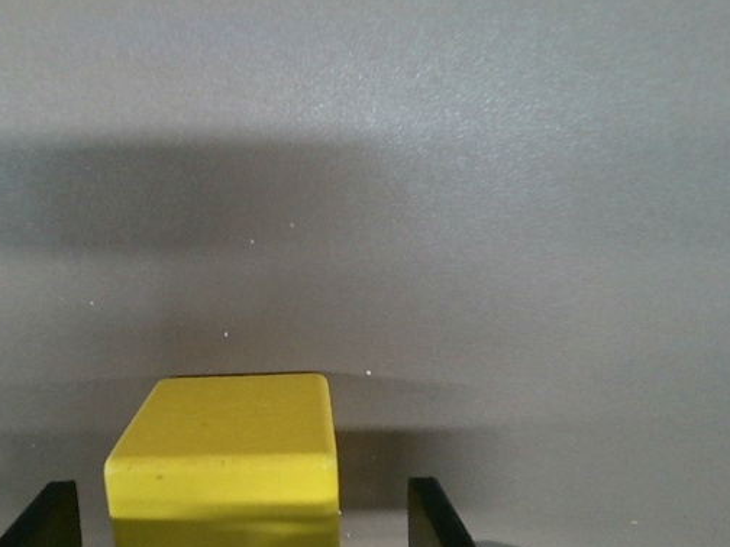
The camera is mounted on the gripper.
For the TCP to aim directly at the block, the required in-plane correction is 0 centimetres to the left and 2 centimetres up.
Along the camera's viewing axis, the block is 12 centimetres out.
